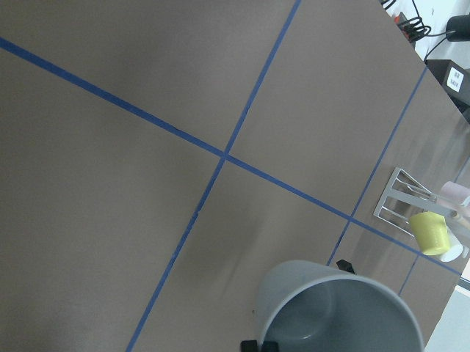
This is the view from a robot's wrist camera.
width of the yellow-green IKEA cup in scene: 7 cm
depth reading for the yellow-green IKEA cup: 75 cm
